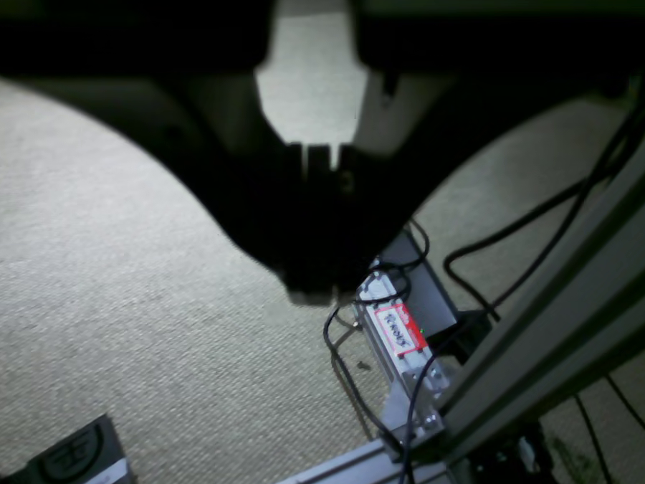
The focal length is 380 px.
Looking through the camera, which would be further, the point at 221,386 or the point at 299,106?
the point at 299,106

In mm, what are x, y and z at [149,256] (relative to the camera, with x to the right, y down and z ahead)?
(-328, 27, 718)

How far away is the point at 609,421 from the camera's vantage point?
2.102ft

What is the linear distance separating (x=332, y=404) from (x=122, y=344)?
0.345 meters

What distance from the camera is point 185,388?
1.893ft

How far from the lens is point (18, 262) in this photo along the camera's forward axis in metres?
0.688

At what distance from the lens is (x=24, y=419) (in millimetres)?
532

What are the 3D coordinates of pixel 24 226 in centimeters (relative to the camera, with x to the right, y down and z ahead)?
(-57.9, -2.9, 73.8)

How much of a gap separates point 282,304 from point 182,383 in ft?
0.659

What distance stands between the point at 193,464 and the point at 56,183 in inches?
25.79

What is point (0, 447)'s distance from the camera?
1.663ft

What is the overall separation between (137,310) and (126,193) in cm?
29.5

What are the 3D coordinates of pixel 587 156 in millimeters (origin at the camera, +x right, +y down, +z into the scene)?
(699, -225, 1052)

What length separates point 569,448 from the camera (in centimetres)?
61.1

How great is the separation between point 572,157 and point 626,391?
613 mm

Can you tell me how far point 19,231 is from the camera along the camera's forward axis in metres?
0.730

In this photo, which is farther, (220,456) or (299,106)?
(299,106)

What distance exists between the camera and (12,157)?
2.810ft

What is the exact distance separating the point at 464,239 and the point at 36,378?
79.7 cm

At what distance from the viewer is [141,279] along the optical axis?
685mm

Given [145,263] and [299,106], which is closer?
[145,263]
